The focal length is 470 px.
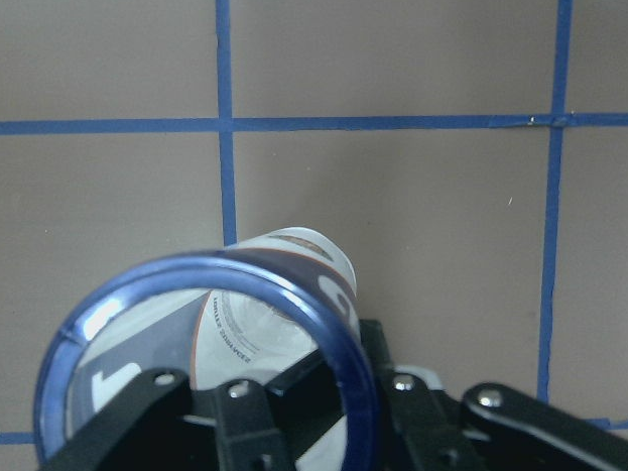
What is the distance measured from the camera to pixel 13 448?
36.8 centimetres

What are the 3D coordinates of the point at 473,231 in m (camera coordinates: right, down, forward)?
(0.116, -0.003, 0.341)

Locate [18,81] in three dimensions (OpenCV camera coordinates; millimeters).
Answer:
(-210, -110, 335)

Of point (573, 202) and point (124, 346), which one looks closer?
point (124, 346)

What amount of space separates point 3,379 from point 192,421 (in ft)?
1.114

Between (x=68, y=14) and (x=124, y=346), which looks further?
(x=68, y=14)

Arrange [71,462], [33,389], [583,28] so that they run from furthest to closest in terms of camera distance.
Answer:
[33,389]
[583,28]
[71,462]

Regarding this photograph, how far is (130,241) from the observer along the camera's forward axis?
347mm

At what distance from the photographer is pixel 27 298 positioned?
0.354 meters

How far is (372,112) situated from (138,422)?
278 mm

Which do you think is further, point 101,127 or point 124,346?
point 101,127

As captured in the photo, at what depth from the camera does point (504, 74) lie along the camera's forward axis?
0.328m

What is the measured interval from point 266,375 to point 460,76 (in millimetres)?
248

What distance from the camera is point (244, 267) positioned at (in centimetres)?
12.2

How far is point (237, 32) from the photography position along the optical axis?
32.8cm

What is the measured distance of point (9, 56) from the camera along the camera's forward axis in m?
0.334

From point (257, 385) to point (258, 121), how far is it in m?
0.252

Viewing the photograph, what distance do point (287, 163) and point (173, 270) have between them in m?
0.224

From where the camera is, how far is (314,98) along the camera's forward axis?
33.2cm

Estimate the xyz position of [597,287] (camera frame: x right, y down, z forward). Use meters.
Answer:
(0.209, 0.039, 0.344)

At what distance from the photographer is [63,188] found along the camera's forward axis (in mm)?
344

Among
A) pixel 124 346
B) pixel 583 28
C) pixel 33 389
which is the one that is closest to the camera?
pixel 124 346

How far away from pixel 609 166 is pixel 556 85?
7.0cm
